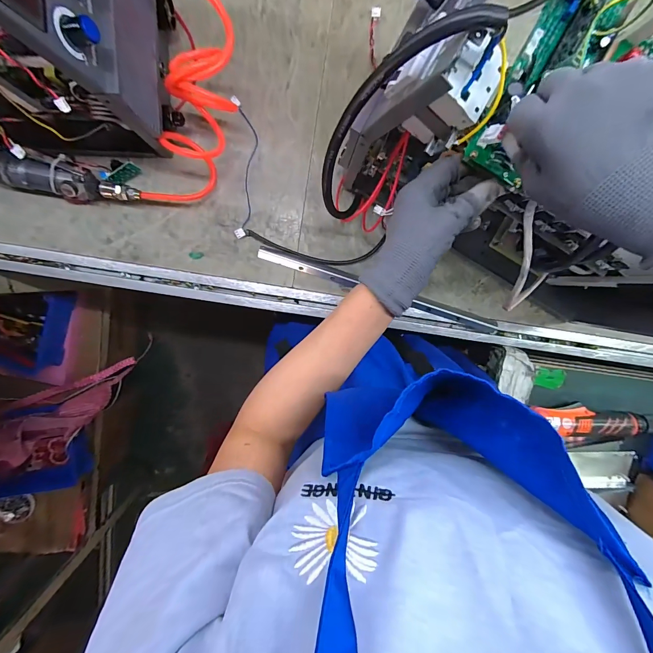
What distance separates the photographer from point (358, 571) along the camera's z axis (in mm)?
172

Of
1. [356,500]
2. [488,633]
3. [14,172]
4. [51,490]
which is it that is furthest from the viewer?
[51,490]

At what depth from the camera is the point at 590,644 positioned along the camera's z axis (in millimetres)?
139

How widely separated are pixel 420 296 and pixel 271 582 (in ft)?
1.516

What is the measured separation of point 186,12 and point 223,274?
1.216 feet

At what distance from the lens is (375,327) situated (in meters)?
0.321

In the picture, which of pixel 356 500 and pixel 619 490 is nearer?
pixel 356 500

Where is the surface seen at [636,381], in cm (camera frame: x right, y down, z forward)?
(53.7, 9.5, 58.9)

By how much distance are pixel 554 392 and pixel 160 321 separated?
1184 millimetres

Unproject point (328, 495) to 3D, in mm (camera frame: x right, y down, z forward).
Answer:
(1, 108, 218)

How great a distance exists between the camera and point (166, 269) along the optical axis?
1.745 ft

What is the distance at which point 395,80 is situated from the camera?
0.292 meters

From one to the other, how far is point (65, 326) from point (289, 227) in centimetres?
65.1

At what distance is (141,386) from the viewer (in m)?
1.246

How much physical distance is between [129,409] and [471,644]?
1354 mm

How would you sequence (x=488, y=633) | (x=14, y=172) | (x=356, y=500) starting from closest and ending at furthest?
(x=488, y=633)
(x=356, y=500)
(x=14, y=172)

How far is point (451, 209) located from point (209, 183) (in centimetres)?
38.6

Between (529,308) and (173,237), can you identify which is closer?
(173,237)

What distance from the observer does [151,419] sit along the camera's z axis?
1259 millimetres

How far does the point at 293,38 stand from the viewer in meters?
0.495

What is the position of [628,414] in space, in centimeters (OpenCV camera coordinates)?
(50.5, 14.8, 57.0)

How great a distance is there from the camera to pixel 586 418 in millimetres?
552

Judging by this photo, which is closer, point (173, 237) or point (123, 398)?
point (173, 237)
